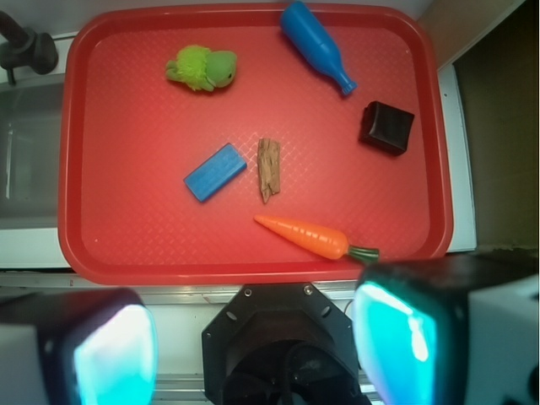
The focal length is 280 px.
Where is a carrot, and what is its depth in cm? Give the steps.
Pixel: (326, 242)
Edge pixels: (261, 225), (378, 256)
Span in pixels = sqrt((378 - 261)**2 + (256 - 225)**2) = 121 px
Physical span ~ 12.3 cm
Depth = focal length * physical span / span in pixels = 280 * 12.3 / 121 = 28.5 cm
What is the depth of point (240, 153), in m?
0.298
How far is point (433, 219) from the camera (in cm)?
29.6
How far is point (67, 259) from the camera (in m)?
0.269
